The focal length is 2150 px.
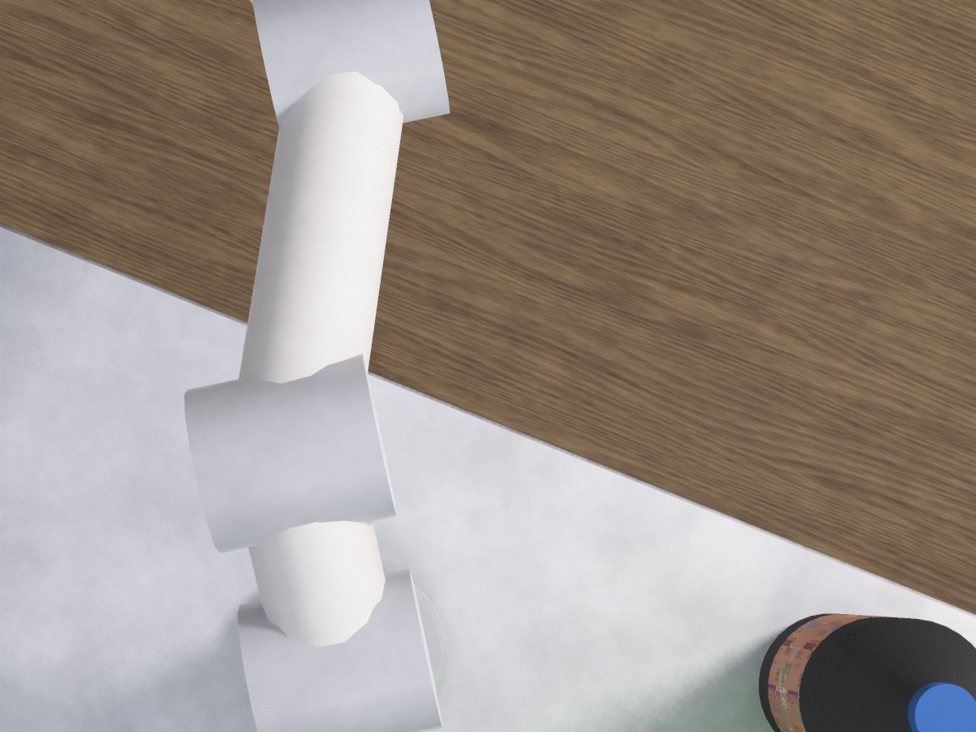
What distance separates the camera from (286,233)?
1094 mm

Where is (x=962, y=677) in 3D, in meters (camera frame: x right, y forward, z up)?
(0.228, 1.037, -0.150)

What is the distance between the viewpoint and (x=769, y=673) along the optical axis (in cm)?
126.9

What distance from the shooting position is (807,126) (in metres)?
2.267

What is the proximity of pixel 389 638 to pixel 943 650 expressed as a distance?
0.273 metres

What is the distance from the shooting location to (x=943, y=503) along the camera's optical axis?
7.309ft

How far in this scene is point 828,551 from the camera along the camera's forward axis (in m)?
2.221

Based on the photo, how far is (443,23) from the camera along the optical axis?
2272 millimetres

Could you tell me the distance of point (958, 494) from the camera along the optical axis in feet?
7.312

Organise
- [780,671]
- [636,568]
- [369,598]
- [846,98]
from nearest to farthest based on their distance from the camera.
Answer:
[369,598], [780,671], [636,568], [846,98]

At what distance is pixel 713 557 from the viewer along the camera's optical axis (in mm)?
1312

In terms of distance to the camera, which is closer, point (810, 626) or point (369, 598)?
point (369, 598)

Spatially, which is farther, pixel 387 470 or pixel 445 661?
pixel 445 661

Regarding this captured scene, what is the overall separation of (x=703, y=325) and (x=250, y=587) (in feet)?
3.354

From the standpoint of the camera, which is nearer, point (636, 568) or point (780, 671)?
point (780, 671)

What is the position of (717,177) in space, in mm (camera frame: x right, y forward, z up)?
(241, 2260, 198)

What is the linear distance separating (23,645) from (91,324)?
0.651ft

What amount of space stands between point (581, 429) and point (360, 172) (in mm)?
1148

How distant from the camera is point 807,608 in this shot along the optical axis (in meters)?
1.310

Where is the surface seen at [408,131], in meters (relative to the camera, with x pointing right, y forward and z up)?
(-0.083, 2.260, 0.246)

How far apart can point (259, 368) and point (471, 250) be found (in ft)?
3.893

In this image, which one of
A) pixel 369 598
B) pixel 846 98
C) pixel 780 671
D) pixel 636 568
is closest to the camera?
pixel 369 598

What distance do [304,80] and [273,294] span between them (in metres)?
0.118
